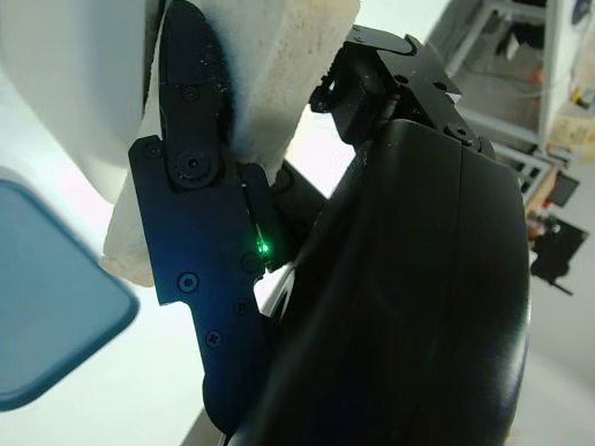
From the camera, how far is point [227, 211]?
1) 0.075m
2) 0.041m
1
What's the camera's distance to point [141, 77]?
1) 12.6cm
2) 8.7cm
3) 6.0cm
1
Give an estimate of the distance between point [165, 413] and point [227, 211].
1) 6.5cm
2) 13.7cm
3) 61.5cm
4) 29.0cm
3
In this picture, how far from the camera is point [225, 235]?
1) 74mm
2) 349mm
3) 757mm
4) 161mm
1
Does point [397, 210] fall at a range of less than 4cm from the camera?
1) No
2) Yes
1
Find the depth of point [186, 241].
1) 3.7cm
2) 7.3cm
2
